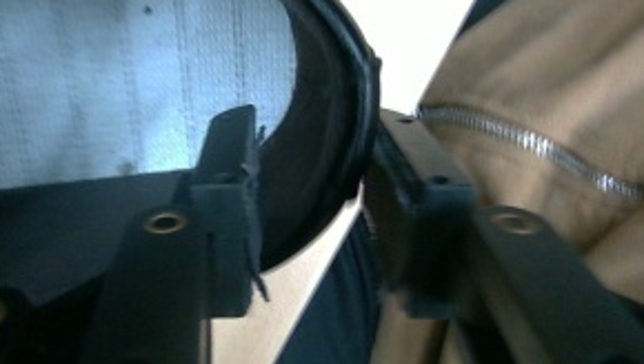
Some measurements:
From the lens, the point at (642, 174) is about 218 mm away.
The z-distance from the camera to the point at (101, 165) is 157 mm.
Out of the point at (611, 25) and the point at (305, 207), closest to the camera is the point at (305, 207).
